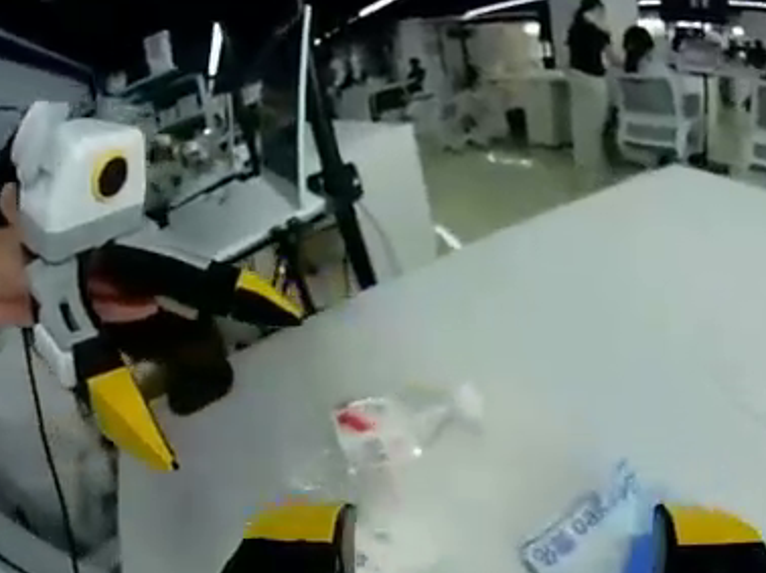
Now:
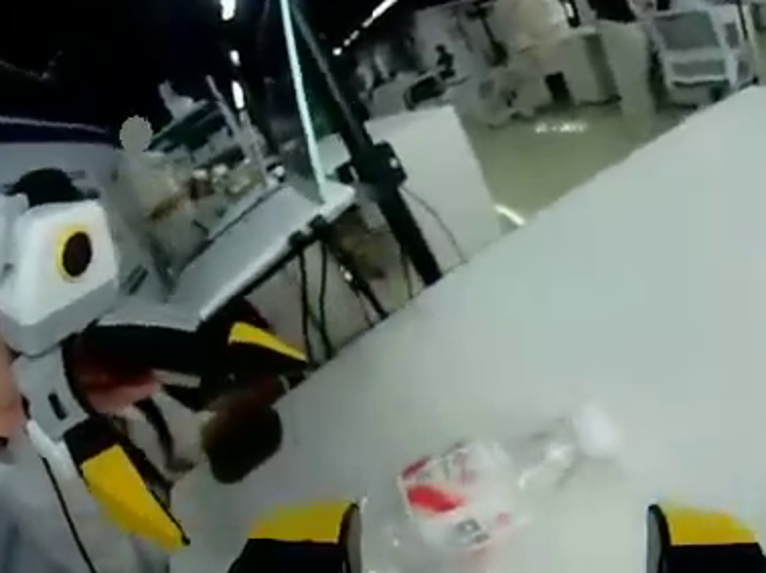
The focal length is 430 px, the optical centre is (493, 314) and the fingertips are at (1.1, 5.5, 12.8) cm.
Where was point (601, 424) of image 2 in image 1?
[472, 397]
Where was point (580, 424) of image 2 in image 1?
[458, 395]
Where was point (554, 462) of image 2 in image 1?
[436, 412]
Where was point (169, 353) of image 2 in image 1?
[176, 285]
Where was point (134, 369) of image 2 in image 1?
[141, 292]
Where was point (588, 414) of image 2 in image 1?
[464, 389]
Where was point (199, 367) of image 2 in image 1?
[199, 303]
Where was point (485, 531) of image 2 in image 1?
[386, 455]
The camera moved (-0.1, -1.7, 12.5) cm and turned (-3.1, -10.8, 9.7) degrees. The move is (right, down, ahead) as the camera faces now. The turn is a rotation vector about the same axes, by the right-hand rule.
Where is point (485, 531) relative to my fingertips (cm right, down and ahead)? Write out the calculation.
In image 1: (386, 455)
Lens distortion: too large to triangulate
Depth ≈ 20.1 cm
Right of the camera ≈ -0.4 cm
Down from the camera ≈ 11.2 cm
Offset = (right, down, depth) - fingertips = (-0.4, 11.2, 20.1) - (1.1, 5.5, 12.8) = (-1.5, 5.7, 7.3) cm
Would the fingertips close on that exact spot? no
